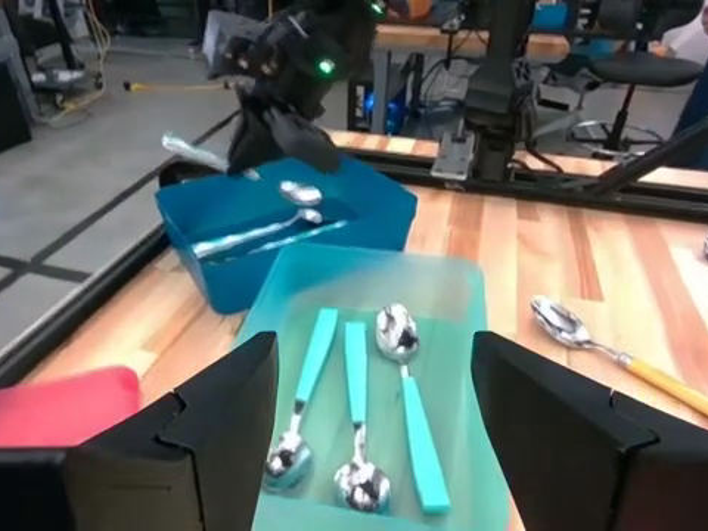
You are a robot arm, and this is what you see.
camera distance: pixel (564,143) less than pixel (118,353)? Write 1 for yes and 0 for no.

0

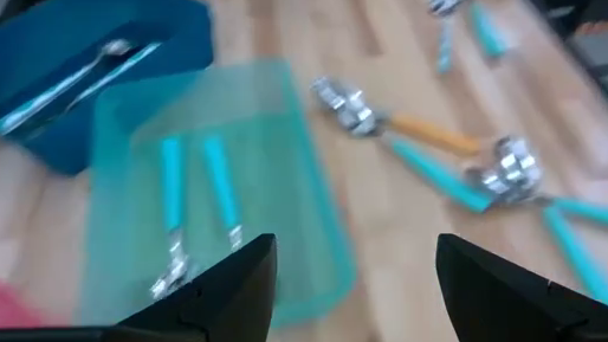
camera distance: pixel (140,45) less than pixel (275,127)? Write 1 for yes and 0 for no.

0

